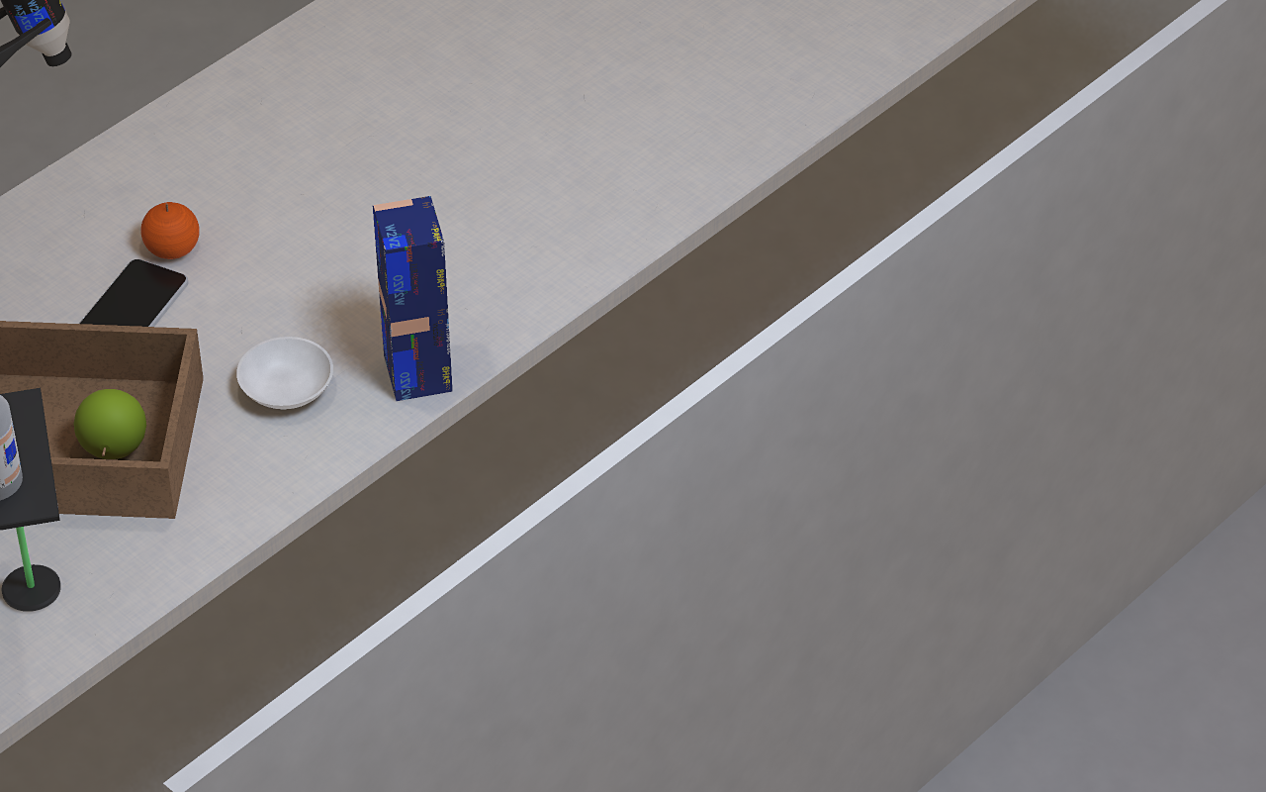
straight-line distance the bottle @ (48, 37) to the box @ (412, 297):
57 cm
distance camera to point (290, 369):
365 cm
camera-to-bowl @ (285, 372) distance:
365 cm
camera range to the bottle @ (48, 37):
378 cm
the box @ (412, 297) depth estimate:
352 cm
measured distance the bowl @ (285, 372) to point (393, 389):
12 cm
